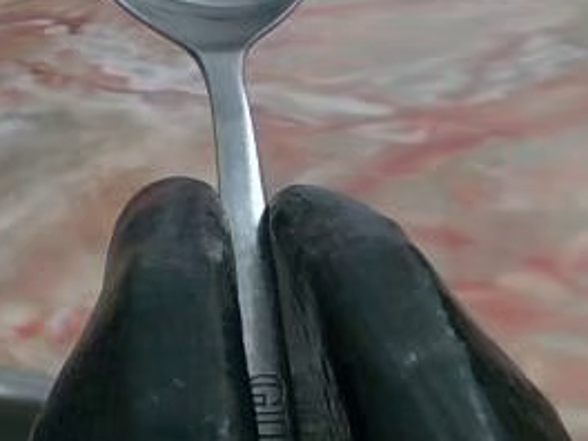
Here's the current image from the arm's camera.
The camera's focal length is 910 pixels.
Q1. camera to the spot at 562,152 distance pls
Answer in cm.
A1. Around 46.0 centimeters.

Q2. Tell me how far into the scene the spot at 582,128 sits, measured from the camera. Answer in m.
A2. Around 0.486 meters.

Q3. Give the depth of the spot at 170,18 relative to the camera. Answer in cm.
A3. Around 12.7 centimeters.

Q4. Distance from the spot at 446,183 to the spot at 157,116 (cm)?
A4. Around 18.0 centimeters.

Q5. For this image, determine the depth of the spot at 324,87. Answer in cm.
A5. Around 55.5 centimeters.

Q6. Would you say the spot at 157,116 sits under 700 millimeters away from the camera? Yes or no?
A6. Yes.

